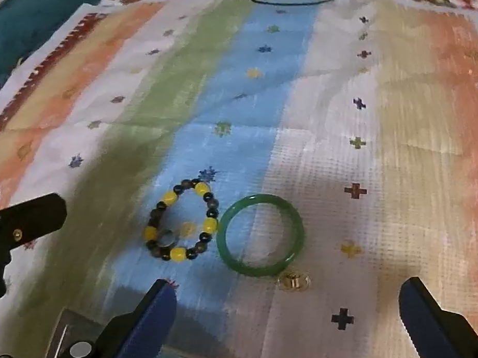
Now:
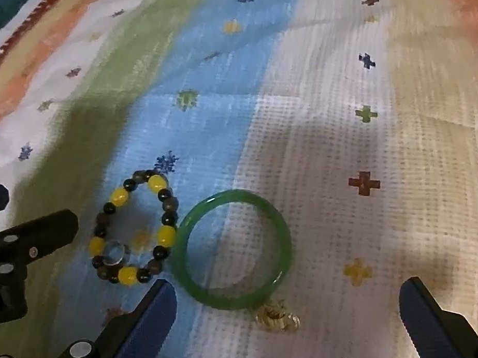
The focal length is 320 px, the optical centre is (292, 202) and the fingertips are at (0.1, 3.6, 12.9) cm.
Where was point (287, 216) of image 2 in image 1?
[300, 212]
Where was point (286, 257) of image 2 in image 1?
[300, 240]
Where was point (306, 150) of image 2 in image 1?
[314, 168]
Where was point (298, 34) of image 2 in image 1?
[307, 81]
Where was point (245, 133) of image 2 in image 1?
[269, 155]
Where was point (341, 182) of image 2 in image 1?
[338, 190]
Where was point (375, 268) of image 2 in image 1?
[363, 247]
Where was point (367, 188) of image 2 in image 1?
[358, 194]
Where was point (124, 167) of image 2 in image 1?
[172, 176]
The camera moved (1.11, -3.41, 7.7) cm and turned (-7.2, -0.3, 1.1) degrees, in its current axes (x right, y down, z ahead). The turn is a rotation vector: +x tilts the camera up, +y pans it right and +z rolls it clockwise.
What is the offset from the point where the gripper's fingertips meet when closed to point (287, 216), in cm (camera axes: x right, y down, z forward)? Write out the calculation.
Match in image 1: (300, 212)
Lens distortion: small
With the camera's turn undone = (300, 212) rotated by (7.2, 0.3, -1.1) degrees = (302, 172)
Parallax in y = 172 - 216 = -44 px
Pixels from centre = 172 - 202 = -30 px
Depth = (focal length × move down - pixels from centre × move ahead) / parallax = (320 × (-3.41) - (-30) × 7.7) / (-44) = (-1091.2 - (-231)) / (-44) = -860.2 / (-44) = 19.6 cm
Right of the camera = (x - centre x) × depth / focal length = (287 - 292) × 19.6 / 320 = -0.3 cm
Down from the camera = (y - centre y) × depth / focal length = (216 - 202) × 19.6 / 320 = 0.9 cm
Offset = (right, down, depth) - fingertips = (-0.3, 0.9, 19.6) - (0.1, 3.6, 12.9) = (-0.4, -2.7, 6.7) cm
Would closing now pinch that exact spot? no
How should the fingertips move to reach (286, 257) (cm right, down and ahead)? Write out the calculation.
Match in image 1: (300, 240)
Lens distortion: small
With the camera's turn undone = (300, 240) rotated by (7.2, 0.3, -1.1) degrees = (302, 199)
Parallax in y = 199 - 257 = -58 px
Pixels from centre = 199 - 202 = -3 px
Depth = (focal length × move down - pixels from centre × move ahead) / parallax = (320 × (-3.41) - (-3) × 7.7) / (-58) = (-1091.2 - (-23.1)) / (-58) = -1068.1 / (-58) = 18.4 cm
Right of the camera = (x - centre x) × depth / focal length = (286 - 292) × 18.4 / 320 = -0.3 cm
Down from the camera = (y - centre y) × depth / focal length = (257 - 202) × 18.4 / 320 = 3.2 cm
Offset = (right, down, depth) - fingertips = (-0.3, 3.2, 18.4) - (0.1, 3.6, 12.9) = (-0.4, -0.4, 5.5) cm
Would closing now pinch that exact spot? no
